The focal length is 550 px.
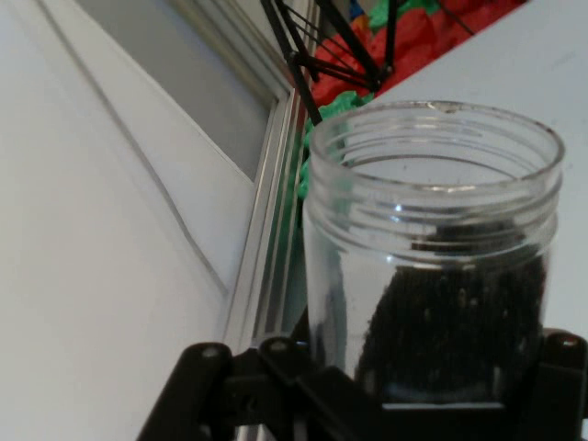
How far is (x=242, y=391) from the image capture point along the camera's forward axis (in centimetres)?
13.2

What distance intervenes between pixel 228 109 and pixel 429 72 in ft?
1.29

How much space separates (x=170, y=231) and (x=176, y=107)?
0.791ft

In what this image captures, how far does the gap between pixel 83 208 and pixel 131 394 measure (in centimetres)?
22.0

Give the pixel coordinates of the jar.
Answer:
(431, 249)

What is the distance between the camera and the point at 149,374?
0.62m

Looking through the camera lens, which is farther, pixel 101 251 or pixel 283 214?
pixel 283 214

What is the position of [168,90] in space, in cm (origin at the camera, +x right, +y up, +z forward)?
(-20.0, 20.9, 89.4)

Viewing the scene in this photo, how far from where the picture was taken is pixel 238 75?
1.12 metres

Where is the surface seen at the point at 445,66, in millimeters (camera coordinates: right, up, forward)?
(208, 213, 769)

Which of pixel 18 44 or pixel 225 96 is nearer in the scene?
pixel 18 44

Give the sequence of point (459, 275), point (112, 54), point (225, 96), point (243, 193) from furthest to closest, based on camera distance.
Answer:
point (225, 96), point (243, 193), point (112, 54), point (459, 275)

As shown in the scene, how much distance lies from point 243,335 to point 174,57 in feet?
1.72

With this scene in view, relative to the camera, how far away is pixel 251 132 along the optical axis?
1058 mm

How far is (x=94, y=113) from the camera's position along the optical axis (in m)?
0.73

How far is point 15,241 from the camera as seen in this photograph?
1.846 feet

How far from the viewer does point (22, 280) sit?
551mm

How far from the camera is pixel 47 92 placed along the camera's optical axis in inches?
26.84
